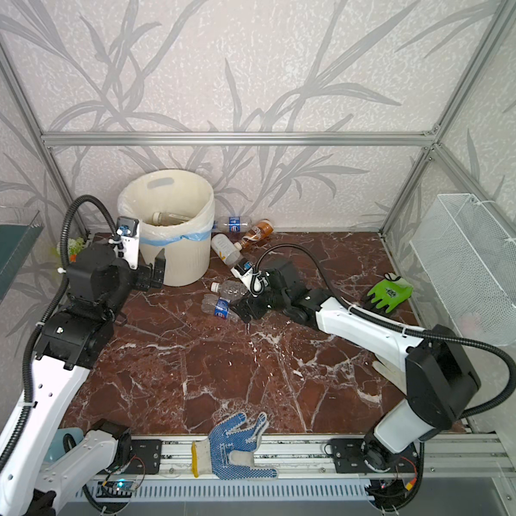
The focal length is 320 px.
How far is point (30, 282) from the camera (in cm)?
95.0
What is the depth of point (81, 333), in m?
0.440
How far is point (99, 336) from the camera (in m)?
0.457
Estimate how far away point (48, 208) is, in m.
1.052
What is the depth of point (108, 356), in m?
0.917
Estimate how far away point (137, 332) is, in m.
0.965
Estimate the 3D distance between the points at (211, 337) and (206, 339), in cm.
1.6
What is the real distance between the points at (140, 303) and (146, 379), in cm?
26.0
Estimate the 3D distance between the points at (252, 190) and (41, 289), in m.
0.781
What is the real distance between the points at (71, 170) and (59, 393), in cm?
86.6
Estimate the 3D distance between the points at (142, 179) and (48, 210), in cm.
34.6
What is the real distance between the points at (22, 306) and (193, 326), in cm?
49.6
